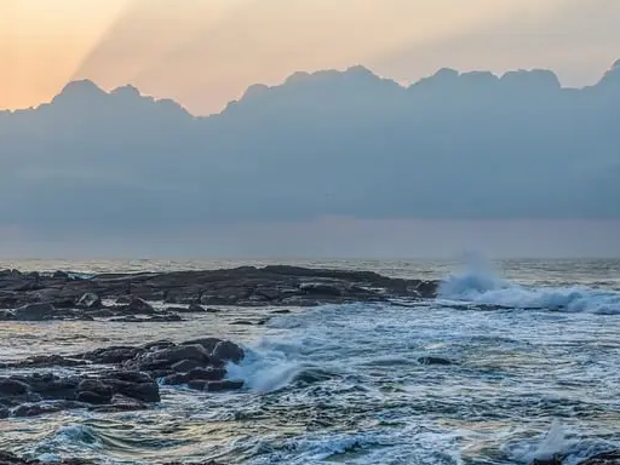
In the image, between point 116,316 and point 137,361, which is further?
point 116,316

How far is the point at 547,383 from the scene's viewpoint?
1103 inches

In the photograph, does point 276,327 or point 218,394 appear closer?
point 218,394

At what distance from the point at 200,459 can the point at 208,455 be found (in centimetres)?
39

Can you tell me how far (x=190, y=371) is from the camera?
94.6 ft

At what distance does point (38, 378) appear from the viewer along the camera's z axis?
24.6m

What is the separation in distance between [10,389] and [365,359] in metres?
13.3

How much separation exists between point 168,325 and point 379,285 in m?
33.8

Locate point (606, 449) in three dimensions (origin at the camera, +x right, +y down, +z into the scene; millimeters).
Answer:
(5230, 3860, 18277)

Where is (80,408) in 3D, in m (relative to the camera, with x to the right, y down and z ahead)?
(-5.32, 4.10, 22.70)

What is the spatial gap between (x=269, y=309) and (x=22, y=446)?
142ft

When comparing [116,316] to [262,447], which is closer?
[262,447]

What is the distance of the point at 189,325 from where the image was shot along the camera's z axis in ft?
162

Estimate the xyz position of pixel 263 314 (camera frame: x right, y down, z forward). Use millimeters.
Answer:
(-2690, 4686, 56755)

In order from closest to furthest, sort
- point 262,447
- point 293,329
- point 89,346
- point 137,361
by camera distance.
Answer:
point 262,447, point 137,361, point 89,346, point 293,329

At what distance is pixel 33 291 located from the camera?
231ft

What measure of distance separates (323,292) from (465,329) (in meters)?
25.5

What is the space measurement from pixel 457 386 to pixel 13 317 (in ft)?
103

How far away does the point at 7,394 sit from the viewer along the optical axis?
914 inches

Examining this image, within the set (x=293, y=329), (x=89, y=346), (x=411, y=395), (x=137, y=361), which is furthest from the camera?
(x=293, y=329)

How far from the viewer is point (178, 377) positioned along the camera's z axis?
1108 inches

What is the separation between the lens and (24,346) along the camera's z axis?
3703cm

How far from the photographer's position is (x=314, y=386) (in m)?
26.7
